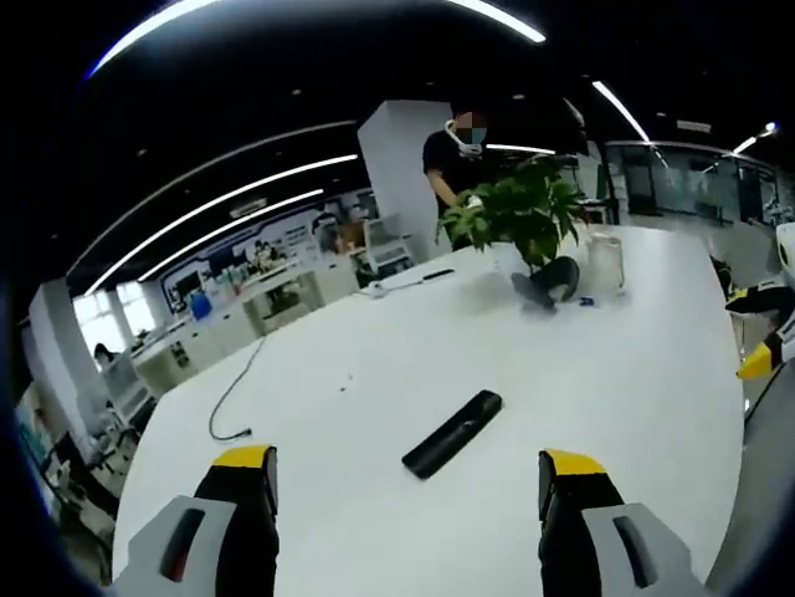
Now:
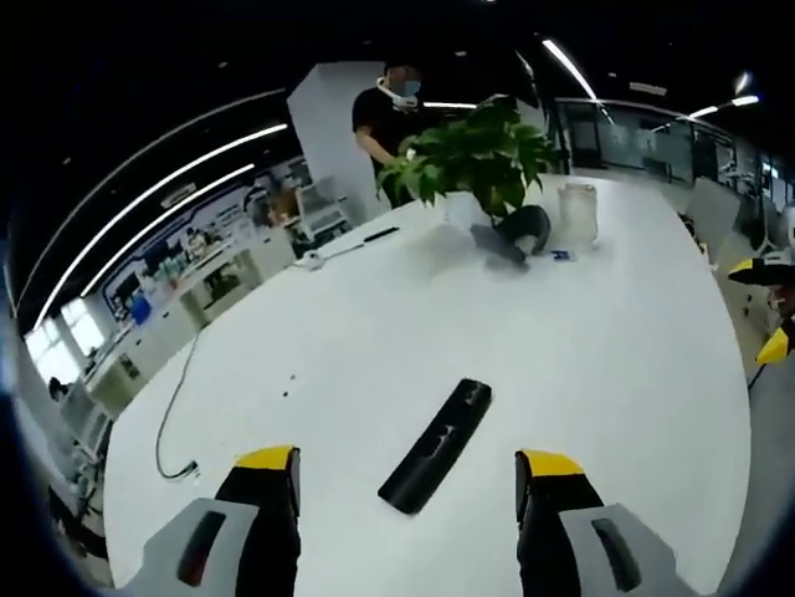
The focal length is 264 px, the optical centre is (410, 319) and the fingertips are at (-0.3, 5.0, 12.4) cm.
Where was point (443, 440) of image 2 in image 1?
[460, 429]
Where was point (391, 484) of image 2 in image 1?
[414, 454]
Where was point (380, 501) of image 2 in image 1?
[402, 467]
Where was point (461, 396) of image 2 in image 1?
[479, 401]
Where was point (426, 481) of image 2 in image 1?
[441, 456]
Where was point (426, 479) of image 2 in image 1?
[441, 454]
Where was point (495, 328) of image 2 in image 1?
[518, 358]
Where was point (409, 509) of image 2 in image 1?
[423, 473]
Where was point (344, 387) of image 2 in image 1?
[391, 389]
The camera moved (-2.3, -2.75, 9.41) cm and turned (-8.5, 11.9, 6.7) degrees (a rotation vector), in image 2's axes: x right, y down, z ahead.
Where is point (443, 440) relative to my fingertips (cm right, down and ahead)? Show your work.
Same point in image 1: (460, 429)
Lens distortion: small
Corrected for the turn = (460, 429) rotated by (8.5, -11.9, -6.7) degrees = (413, 381)
Parallax in y = 381 − 440 = -59 px
Pixels from centre = 381 − 319 = 62 px
Depth = (focal length × move down − pixels from centre × move ahead) / parallax = (264 × (-2.75) − 62 × 9.41) / (-59) = (-726 − 583.42) / (-59) = -1309.42 / (-59) = 22.2 cm
Right of the camera ≈ 3.0 cm
Down from the camera ≈ 11.0 cm
Offset = (right, down, depth) − fingertips = (3.0, 11.0, 22.2) − (-0.3, 5.0, 12.4) = (3.3, 6.0, 9.8) cm
Between the fingers? no
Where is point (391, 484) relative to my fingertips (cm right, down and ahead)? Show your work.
Same point in image 1: (414, 454)
Lens distortion: too large to triangulate
Depth ≈ 19.8 cm
Right of the camera ≈ -1.7 cm
Down from the camera ≈ 14.4 cm
Offset = (right, down, depth) − fingertips = (-1.7, 14.4, 19.8) − (-0.3, 5.0, 12.4) = (-1.4, 9.4, 7.4) cm
Between the fingers? no
